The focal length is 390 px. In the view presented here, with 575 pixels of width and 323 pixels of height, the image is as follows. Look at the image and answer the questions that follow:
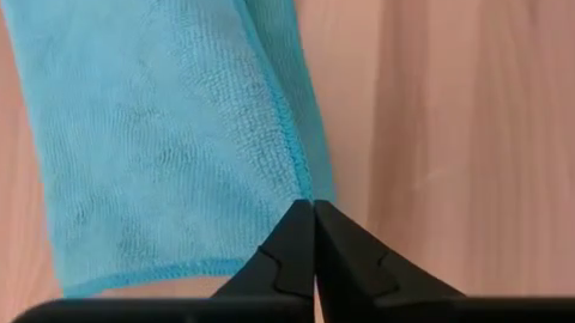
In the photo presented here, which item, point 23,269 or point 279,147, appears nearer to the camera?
point 279,147

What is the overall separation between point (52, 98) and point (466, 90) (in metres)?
0.21

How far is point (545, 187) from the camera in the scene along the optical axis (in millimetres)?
183

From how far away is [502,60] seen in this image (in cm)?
18.4

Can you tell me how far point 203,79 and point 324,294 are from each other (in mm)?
125

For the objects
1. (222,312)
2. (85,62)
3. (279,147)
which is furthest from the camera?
(85,62)

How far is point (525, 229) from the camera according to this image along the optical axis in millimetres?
183

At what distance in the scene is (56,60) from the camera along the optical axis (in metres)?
0.20

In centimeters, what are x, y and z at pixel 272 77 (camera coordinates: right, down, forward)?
(-0.7, -3.9, 17.9)

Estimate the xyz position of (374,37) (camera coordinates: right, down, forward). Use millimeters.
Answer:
(42, -60, 188)

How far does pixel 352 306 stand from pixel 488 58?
161 millimetres

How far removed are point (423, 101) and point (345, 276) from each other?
13.7 cm

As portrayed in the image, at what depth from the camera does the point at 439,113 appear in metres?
0.19

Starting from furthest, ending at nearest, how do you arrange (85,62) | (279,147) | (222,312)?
(85,62) > (279,147) > (222,312)

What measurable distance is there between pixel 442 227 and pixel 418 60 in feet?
0.27

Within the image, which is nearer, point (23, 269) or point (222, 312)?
point (222, 312)

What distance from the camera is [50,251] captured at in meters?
0.20

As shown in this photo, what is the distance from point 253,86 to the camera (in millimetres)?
176

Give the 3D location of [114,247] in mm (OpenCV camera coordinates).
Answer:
(-87, 43, 193)

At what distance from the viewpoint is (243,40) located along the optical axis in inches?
7.12

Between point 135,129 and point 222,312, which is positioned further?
point 135,129

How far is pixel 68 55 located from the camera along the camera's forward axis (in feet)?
0.64

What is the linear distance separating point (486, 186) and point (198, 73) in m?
0.15
